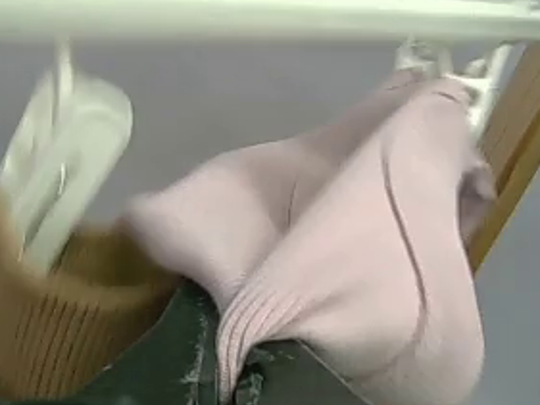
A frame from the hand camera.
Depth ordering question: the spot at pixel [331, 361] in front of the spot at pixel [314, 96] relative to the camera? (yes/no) Yes.
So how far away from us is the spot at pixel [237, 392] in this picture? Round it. Around 9 centimetres.
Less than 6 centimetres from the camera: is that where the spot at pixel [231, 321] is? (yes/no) No.
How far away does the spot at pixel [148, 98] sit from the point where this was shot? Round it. Around 67 centimetres.
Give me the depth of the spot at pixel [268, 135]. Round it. Around 67 centimetres.
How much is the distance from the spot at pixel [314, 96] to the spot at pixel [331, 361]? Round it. Around 54 centimetres.
